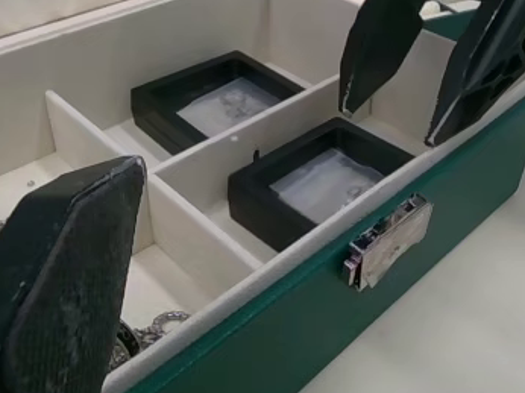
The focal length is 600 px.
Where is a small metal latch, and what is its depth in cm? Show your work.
Position in the image: (380, 246)
Endpoints: (348, 278), (427, 201)
Size in the image = sqrt((427 - 348)^2 + (278 - 201)^2) = 110 px
Actual size ≈ 3.4 cm
Distance from the camera = focal length * actual size / size in the image = 600 * 3.4 / 110 = 18.5 cm
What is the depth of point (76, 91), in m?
0.268
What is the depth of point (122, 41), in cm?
27.7
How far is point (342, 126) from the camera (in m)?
0.282
